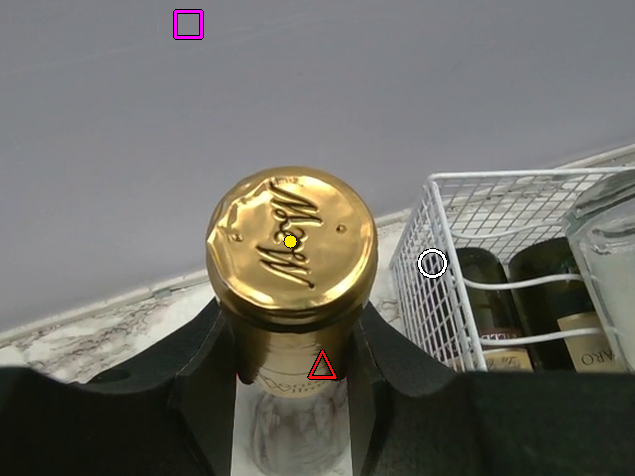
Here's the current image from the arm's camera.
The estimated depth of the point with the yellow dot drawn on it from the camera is 9cm.
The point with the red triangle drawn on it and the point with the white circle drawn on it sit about 21cm from each other.
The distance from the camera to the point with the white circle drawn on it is 30cm.
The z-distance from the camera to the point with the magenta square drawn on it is 21cm.
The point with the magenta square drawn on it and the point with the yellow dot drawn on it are 17cm apart.
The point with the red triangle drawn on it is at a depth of 11cm.
